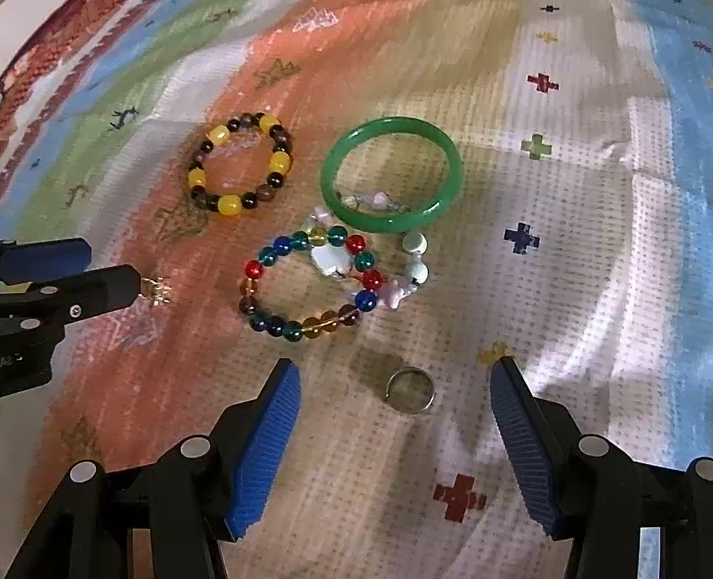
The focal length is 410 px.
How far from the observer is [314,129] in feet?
0.78

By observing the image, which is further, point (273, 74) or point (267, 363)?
point (273, 74)

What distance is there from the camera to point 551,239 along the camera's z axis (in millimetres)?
172

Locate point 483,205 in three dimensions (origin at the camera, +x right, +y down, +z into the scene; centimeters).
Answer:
(6.1, -4.1, 18.7)

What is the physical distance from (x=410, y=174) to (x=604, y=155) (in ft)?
0.35

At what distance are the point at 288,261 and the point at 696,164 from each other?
23.5 centimetres

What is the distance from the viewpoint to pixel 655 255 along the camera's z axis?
6.13 inches

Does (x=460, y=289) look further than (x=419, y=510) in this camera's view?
Yes

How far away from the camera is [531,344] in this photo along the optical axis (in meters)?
0.16

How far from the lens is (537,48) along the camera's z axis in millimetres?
223

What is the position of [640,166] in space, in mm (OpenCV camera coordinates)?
(149, -65, 172)

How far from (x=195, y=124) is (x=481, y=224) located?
219mm

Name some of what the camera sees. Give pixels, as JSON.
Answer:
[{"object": "yellow-and-brown bead bracelet", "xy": [241, 171]}, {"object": "multicoloured bead bracelet", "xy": [309, 284]}, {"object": "silver ring", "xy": [412, 388]}, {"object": "green bangle", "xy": [392, 174]}]

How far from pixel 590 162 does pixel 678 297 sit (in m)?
0.08

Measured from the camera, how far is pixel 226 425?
89 mm

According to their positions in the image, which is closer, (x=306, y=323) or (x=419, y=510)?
(x=419, y=510)

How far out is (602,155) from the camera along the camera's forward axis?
17.9 cm

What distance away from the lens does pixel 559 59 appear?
215mm
